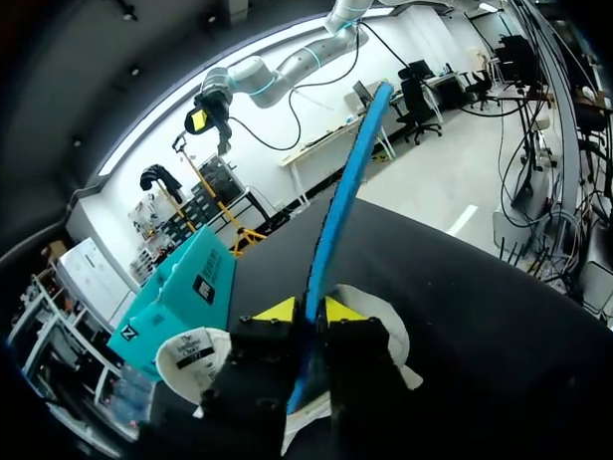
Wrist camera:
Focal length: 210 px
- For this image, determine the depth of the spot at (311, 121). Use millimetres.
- 2904 mm
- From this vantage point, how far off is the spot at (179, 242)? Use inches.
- 102.3 in
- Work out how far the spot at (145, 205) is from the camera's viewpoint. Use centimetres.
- 267.7 cm
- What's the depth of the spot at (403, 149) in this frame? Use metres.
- 2.759 m
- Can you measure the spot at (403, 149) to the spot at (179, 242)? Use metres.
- 3.563 m
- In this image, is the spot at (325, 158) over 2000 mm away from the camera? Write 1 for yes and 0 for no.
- 1
